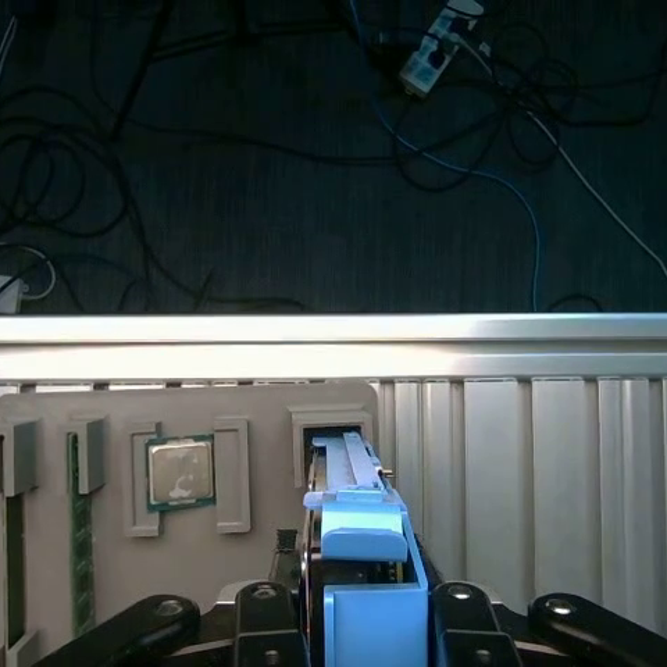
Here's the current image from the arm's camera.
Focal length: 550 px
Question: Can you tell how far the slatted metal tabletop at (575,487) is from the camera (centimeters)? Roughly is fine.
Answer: Around 31 centimeters.

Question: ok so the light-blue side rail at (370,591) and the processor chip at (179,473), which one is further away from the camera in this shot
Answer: The processor chip.

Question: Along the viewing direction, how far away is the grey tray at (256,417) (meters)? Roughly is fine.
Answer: Around 0.30 meters.

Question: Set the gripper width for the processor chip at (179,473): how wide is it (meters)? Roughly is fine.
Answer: Around 0.03 meters.

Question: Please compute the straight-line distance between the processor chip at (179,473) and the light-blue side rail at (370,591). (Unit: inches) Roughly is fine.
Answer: Around 8 inches.

